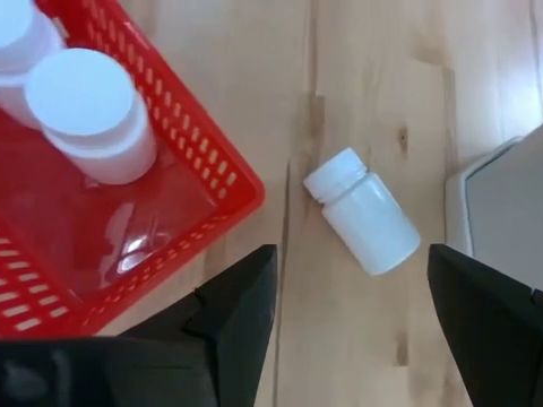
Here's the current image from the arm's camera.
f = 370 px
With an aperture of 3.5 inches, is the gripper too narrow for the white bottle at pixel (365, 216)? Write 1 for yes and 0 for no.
0
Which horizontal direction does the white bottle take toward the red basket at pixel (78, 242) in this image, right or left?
Left.
